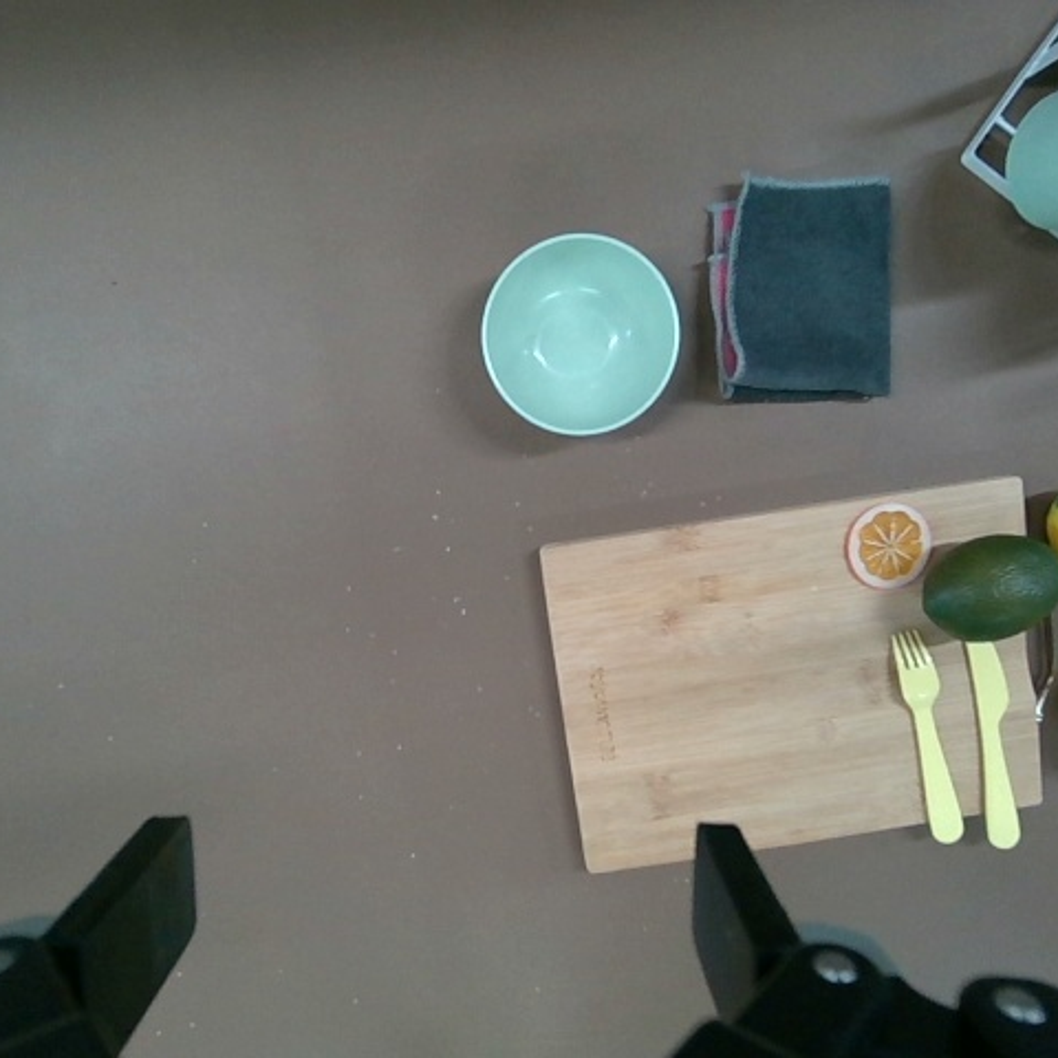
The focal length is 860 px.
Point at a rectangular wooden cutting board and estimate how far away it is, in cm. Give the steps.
Location: (726, 673)
Endpoints: (780, 513), (825, 838)
Span in the image = √((825 - 780)² + (838 - 513)²) = 328 px
Actual span ≈ 23.7 cm
Depth = focal length · actual span / span in the image = 860 · 23.7 / 328 = 62.1 cm
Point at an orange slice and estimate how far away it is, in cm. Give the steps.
Location: (887, 541)
Endpoints: (847, 545), (931, 545)
Span in the image = 931 - 847 = 84 px
Actual span ≈ 5.7 cm
Depth = focal length · actual span / span in the image = 860 · 5.7 / 84 = 58.4 cm
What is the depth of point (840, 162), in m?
0.554
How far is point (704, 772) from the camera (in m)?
0.597
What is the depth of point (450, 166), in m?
0.552
